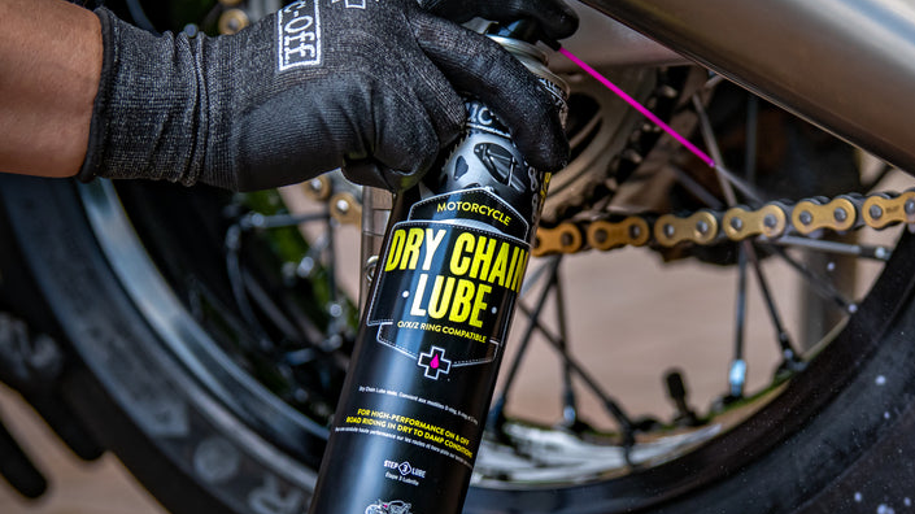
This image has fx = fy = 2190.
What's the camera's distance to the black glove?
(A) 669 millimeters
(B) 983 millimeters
B
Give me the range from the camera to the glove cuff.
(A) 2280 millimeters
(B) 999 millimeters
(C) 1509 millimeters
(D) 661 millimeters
B
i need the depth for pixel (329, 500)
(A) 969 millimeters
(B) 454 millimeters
A
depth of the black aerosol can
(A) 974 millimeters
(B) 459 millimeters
A
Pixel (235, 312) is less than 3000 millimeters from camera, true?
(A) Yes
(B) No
A
